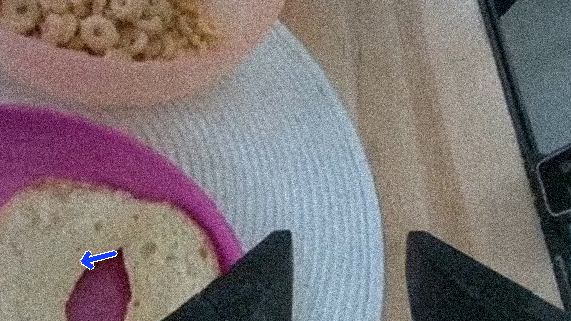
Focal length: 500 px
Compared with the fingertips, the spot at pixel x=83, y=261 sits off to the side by 0.097 m to the left.
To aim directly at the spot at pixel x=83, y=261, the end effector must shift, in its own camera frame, down.
